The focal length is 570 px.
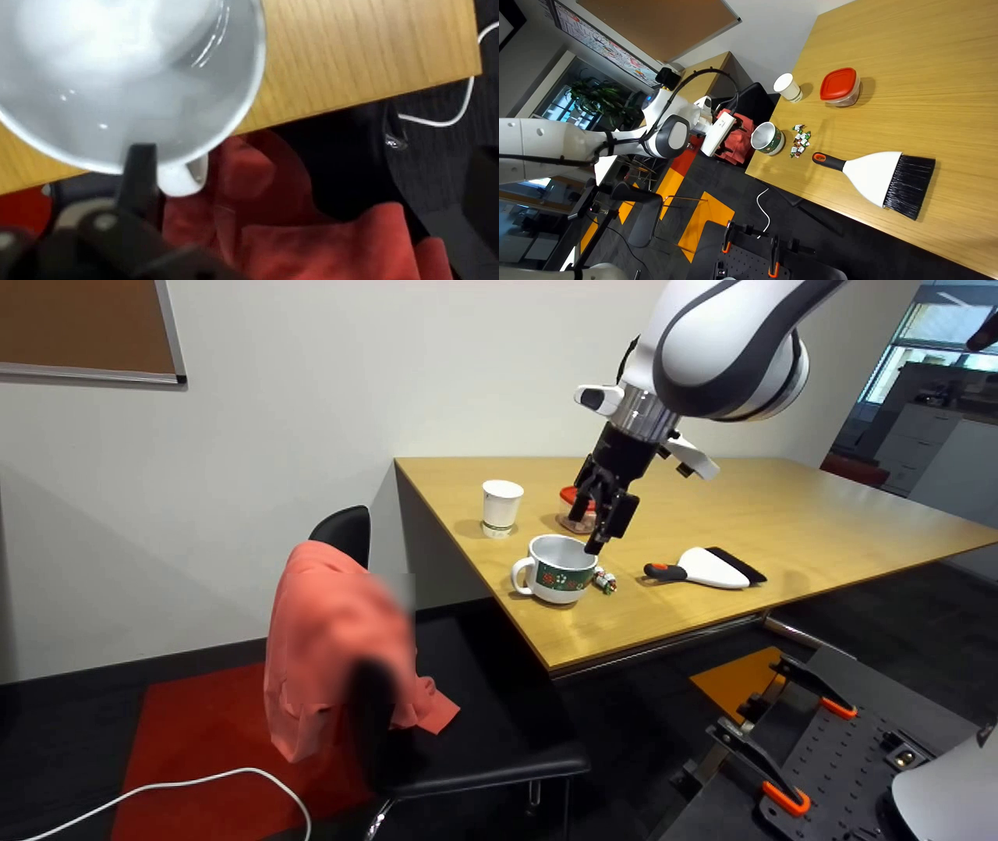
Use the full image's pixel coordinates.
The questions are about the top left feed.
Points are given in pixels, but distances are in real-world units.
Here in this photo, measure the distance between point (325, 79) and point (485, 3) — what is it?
0.872m

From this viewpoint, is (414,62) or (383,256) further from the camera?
(383,256)

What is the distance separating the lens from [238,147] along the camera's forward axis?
22.58 inches

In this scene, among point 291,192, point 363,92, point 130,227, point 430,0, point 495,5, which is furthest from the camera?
point 495,5

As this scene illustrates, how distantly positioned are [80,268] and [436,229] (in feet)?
4.319

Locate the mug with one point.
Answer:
(111, 29)

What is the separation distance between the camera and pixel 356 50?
313mm

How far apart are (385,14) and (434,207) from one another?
1076 mm

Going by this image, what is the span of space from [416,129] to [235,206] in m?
0.742

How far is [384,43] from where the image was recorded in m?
0.312

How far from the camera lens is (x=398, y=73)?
322mm

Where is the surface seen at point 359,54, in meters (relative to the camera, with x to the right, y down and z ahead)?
(0.059, -0.047, 0.315)

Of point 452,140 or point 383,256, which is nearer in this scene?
point 383,256

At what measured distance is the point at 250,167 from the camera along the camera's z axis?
56.9 centimetres

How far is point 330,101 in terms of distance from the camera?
0.329m

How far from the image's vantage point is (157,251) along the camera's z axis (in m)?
0.102

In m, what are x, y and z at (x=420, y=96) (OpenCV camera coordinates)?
(0.337, -0.088, 1.172)

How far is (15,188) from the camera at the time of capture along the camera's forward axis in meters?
0.355
